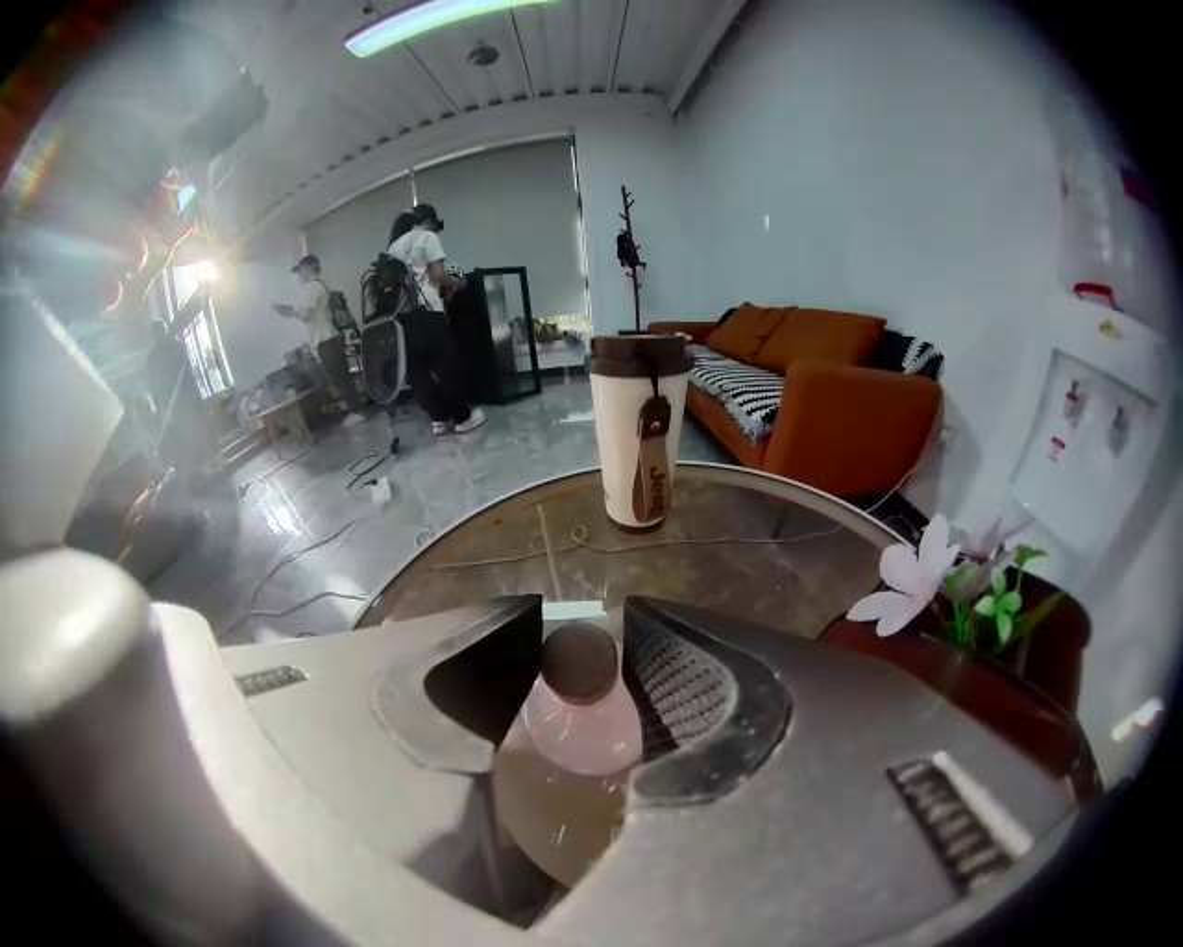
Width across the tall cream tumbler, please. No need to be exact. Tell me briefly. I'd say 3 in.
